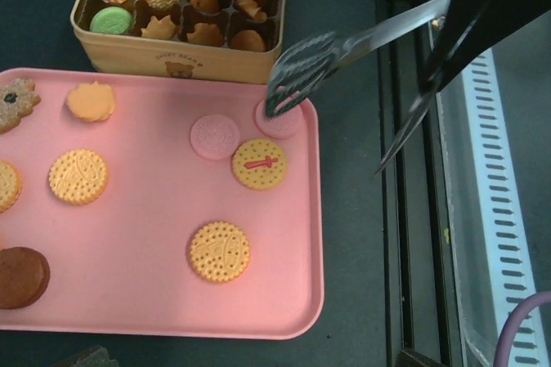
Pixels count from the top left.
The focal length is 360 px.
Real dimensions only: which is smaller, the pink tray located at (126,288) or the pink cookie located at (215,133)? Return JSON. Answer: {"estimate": "pink cookie"}
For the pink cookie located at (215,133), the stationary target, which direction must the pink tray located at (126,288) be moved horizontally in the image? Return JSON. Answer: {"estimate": "right"}
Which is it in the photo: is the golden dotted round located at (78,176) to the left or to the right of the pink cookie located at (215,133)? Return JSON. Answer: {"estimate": "left"}
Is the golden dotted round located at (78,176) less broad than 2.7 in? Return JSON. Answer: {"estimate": true}
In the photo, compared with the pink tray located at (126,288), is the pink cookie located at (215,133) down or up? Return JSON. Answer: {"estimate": "up"}
